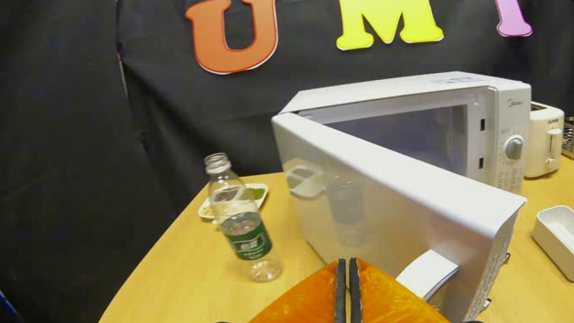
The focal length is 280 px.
Q: Find the distance between the plastic bottle located at column 241, row 229 and the camera.
A: Estimated at 33.6 cm.
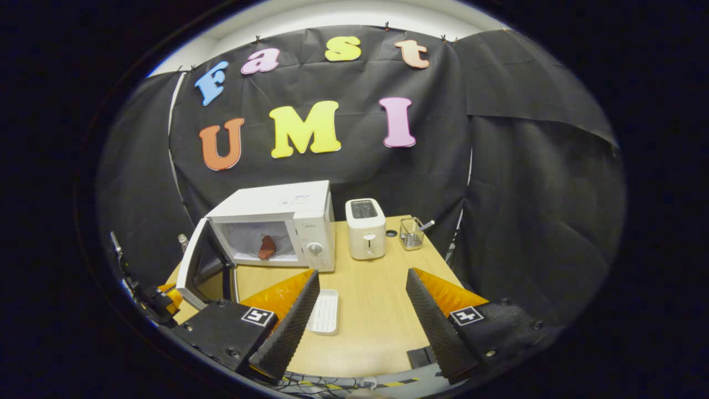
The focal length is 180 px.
Q: Find the distance between the white rectangular tray located at column 324, row 312 and the camera.
A: Estimated at 38.4 cm.
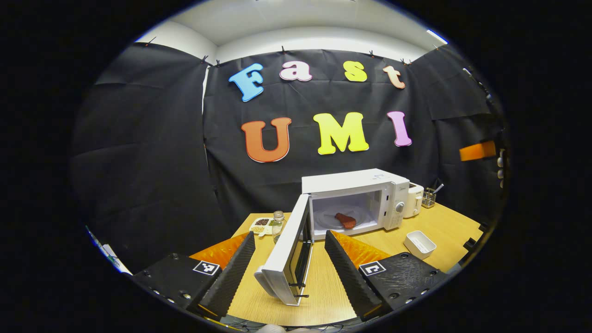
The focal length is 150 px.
Q: Find the distance between the spot at pixel column 290, row 67 and the camera.
A: Estimated at 78.4 cm.
